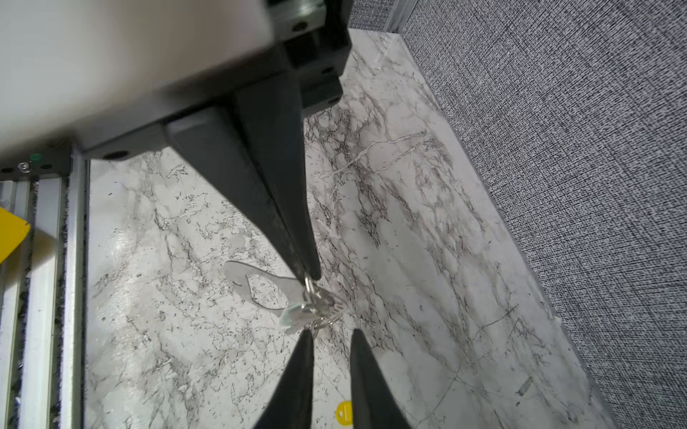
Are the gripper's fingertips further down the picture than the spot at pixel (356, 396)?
No.
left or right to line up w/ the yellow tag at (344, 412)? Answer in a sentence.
The yellow tag at (344, 412) lies to the gripper's right.
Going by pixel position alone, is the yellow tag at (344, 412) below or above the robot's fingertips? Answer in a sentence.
In the image, the yellow tag at (344, 412) is below the robot's fingertips.
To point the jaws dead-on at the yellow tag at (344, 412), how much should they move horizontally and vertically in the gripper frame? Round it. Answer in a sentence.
The sideways and vertical offset from the gripper's axis to the yellow tag at (344, 412) is 2 cm to the right and 27 cm down.
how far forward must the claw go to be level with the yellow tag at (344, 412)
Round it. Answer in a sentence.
For the fingertips to be even with the yellow tag at (344, 412), the arm must advance 10 cm.
